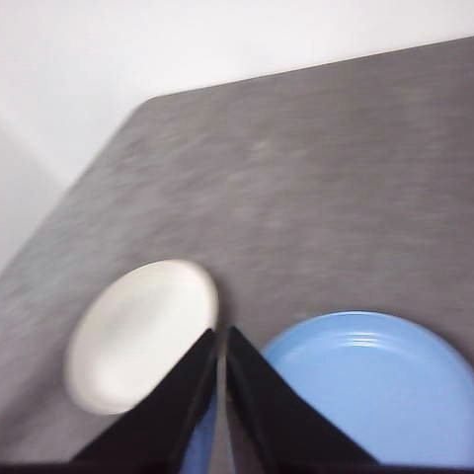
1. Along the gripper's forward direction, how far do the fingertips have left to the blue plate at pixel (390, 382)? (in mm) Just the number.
201
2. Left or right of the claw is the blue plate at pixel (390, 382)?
right
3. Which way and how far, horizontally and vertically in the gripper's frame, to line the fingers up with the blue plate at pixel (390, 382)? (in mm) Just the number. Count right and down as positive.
(143, 179)
